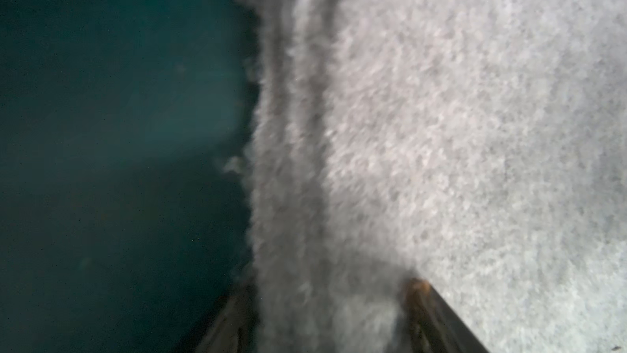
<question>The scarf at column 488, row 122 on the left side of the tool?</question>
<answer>no</answer>
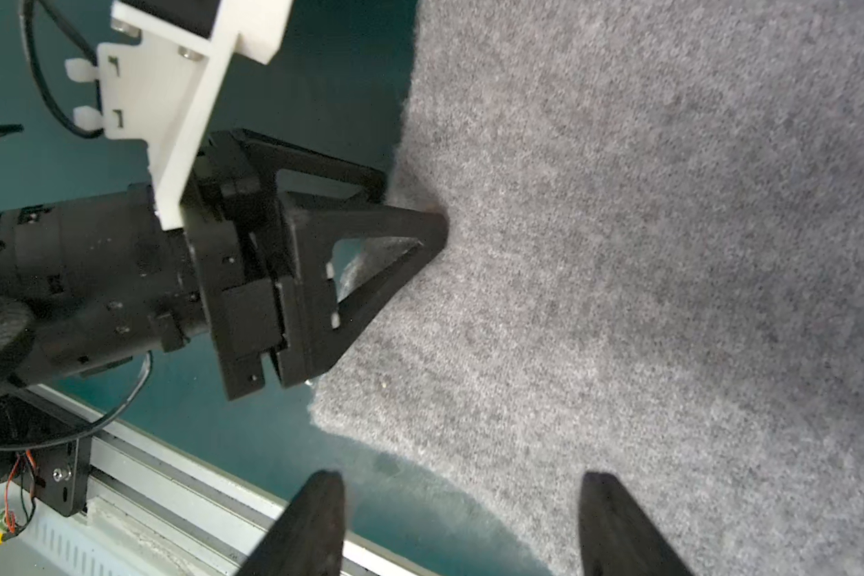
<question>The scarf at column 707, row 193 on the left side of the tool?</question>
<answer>no</answer>
